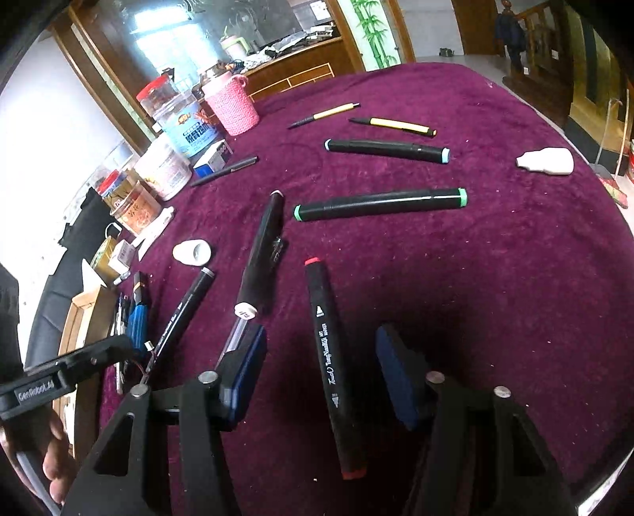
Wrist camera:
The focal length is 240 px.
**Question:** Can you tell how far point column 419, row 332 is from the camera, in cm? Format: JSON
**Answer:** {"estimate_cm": 13.2}

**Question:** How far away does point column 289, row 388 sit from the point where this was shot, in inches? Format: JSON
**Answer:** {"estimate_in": 5.6}

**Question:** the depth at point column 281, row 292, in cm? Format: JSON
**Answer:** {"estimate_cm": 18.5}

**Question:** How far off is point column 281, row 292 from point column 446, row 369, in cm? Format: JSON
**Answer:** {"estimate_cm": 12.8}

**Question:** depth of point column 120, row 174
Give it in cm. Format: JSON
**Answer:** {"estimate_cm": 29.6}

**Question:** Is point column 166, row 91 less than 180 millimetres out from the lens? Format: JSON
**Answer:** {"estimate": false}

